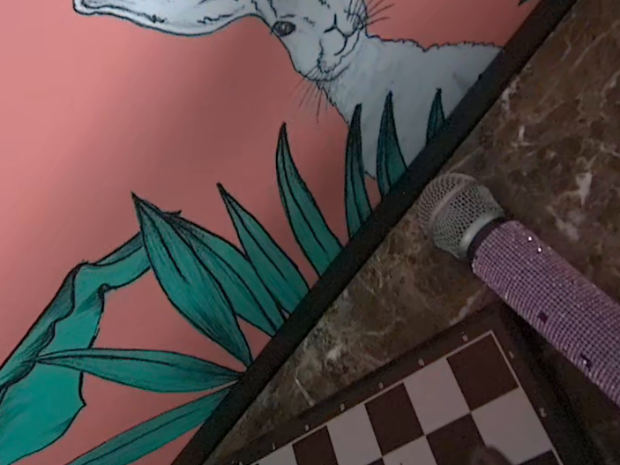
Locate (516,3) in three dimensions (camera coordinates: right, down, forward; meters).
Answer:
(0.162, -0.174, 0.482)

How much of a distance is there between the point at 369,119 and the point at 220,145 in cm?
12.7

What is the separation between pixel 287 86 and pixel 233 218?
0.103 m

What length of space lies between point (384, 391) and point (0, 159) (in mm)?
280

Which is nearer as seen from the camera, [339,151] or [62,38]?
[62,38]

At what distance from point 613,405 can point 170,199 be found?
287 millimetres

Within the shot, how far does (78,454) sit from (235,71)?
1.069ft

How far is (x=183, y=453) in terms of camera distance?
56.4 centimetres

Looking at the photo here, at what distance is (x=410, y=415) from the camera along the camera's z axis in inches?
15.84

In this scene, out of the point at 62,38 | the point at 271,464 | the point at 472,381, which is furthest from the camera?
the point at 271,464

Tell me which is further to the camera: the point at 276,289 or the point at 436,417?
the point at 276,289

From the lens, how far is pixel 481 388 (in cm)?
38.3

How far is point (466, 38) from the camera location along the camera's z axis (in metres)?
0.474

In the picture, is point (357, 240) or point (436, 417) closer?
point (436, 417)

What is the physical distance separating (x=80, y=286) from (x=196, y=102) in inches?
5.77

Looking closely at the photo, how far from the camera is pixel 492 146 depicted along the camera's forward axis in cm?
45.4

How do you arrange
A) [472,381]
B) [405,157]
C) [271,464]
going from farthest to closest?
[405,157] → [271,464] → [472,381]

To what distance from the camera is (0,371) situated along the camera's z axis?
0.408 meters

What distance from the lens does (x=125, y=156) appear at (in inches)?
14.57

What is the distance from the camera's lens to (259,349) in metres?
0.549

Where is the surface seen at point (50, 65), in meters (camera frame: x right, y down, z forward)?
(-0.148, -0.089, 0.312)

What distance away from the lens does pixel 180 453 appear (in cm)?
56.8

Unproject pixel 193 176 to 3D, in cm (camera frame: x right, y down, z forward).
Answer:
(-8.3, -3.8, 40.7)
